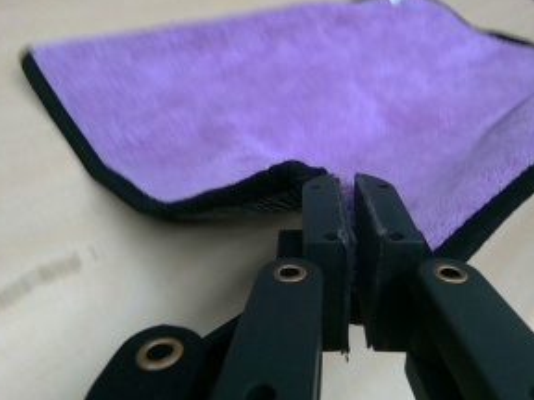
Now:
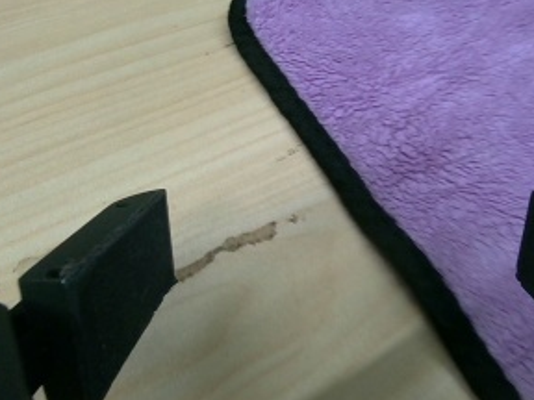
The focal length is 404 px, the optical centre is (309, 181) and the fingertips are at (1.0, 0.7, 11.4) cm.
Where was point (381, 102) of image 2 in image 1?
[119, 113]
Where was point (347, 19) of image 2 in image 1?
[107, 64]
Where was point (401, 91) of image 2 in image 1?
[134, 108]
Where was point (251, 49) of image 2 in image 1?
[36, 78]
